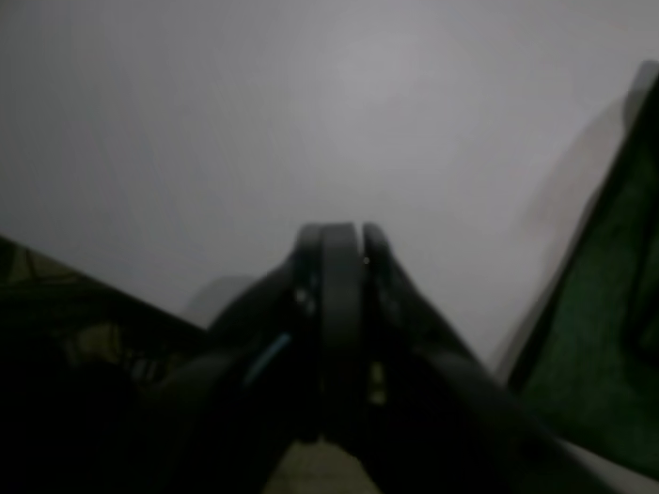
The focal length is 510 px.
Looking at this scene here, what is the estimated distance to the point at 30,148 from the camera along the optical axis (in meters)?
0.226

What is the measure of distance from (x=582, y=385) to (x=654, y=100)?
99mm

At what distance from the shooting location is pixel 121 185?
0.219 metres

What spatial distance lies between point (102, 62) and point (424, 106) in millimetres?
137

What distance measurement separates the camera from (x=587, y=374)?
16.6cm

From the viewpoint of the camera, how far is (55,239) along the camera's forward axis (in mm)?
221

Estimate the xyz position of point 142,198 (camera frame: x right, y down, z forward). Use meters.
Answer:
(-0.078, -0.020, 0.217)

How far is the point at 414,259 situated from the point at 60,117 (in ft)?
0.532

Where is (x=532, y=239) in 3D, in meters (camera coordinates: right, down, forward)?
(0.074, -0.003, 0.186)

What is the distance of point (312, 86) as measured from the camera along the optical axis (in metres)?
0.208

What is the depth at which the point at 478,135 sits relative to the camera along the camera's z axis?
0.635 ft

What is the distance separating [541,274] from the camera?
18.4 centimetres

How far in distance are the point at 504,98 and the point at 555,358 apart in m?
0.096

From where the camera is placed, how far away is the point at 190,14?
0.725 feet

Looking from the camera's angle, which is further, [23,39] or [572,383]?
[23,39]

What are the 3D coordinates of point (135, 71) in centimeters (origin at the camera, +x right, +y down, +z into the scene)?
(-8.2, -7.3, 22.2)

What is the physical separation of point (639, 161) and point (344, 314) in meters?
0.133

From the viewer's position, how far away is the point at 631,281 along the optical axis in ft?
0.555

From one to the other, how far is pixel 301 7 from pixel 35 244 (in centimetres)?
15.0
